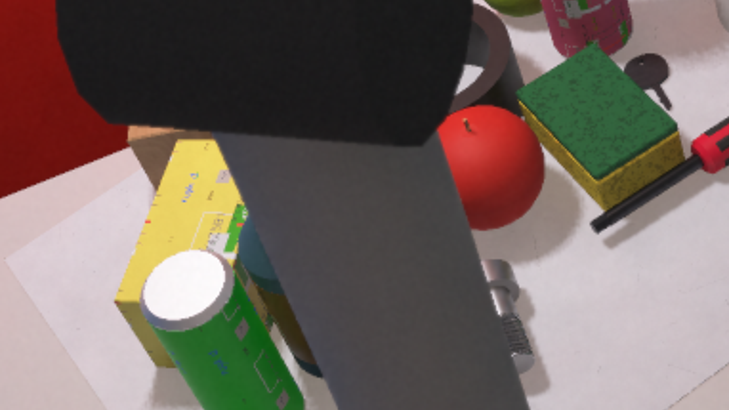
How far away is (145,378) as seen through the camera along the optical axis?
113.7cm

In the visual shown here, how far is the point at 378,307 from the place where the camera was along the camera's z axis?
50.8cm

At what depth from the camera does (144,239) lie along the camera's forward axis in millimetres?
1112

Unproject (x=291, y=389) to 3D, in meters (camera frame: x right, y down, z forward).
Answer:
(-0.042, 0.105, 1.064)

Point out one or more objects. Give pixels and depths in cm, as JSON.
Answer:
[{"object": "screwdriver", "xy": [705, 157], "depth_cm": 109.8}, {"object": "key", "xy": [649, 75], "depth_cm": 117.3}, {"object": "sponge", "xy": [602, 126], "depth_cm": 111.3}]

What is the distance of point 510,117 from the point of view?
43.54 inches

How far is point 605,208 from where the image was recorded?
1114 millimetres

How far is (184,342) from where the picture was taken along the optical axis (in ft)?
3.247

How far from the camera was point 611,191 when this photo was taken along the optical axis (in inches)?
43.52

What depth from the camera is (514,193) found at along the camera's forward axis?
1.091 m
